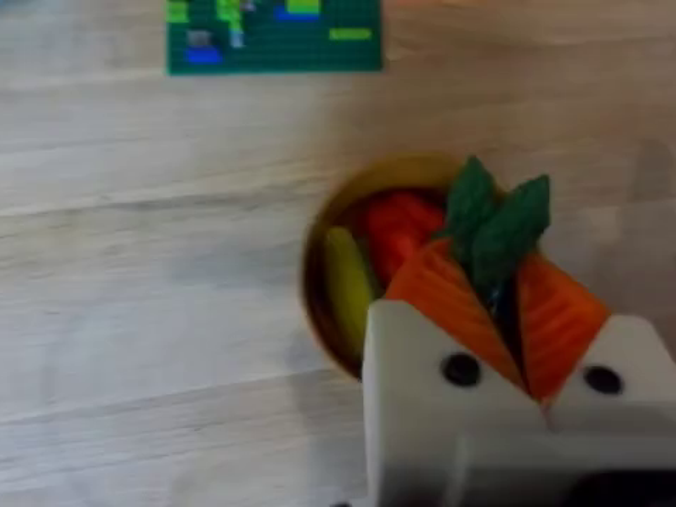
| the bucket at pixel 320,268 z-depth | 13 in |
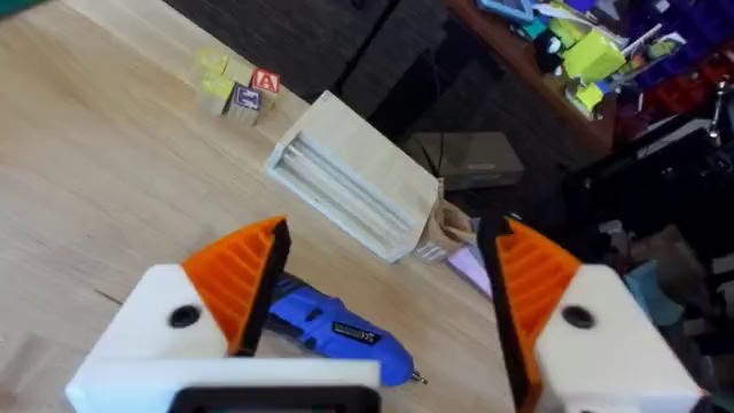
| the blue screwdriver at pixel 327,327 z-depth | 15 in |
